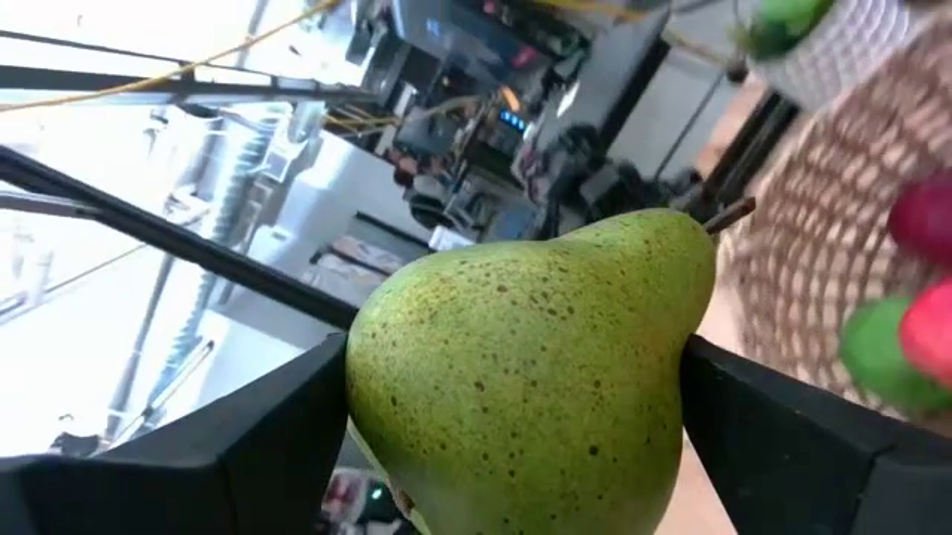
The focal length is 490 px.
Q: fingertip offset to the green fruit near x=516, y=341 in gripper frame? Round it. -> left by 0 cm, up by 2 cm, back by 2 cm
What's the lateral misalignment of the red apple near x=927, y=320 relative to the jaws? Round it. -> right by 27 cm
How far does the hand need to go straight ahead to be even with the red apple near x=927, y=320? Round it. -> 17 cm
